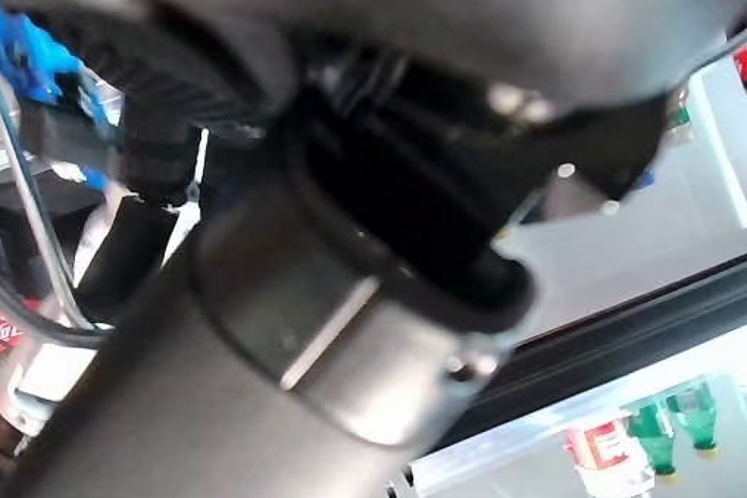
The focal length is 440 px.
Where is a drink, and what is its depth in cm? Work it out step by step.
Position in the image: (693, 407)
Edges: (682, 426), (715, 410)
Span in the image = sqrt((715 - 682)^2 + (426 - 410)^2) = 37 px
Physical span ≈ 4.8 cm
Depth = focal length * physical span / span in the image = 440 * 4.8 / 37 = 57.1 cm
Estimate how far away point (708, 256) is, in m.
0.654
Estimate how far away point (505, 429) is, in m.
0.389
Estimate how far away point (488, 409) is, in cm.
42.2
